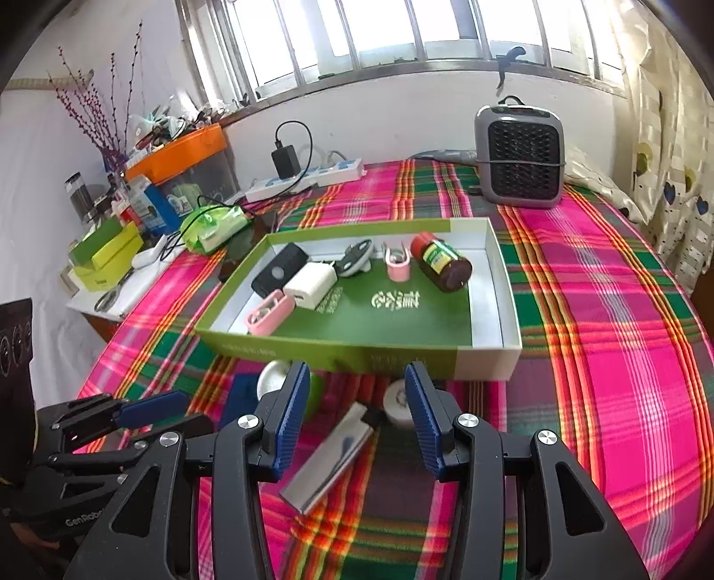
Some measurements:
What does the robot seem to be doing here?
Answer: Sorting small items into a box
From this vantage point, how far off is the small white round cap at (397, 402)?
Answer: 0.140m
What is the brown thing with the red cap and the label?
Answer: It is a small bottle.
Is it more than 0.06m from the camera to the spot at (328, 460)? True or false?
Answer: true
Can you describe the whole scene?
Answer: A black gripper with blue pads reaches over a table covered in a bright plaid cloth, where an open box holds several small items. A small heater-like appliance and a power strip sit toward the back, under a row of windows. Clutter is piled on the left, and a patterned curtain hangs on the right.
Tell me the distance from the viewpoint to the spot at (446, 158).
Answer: 0.451m
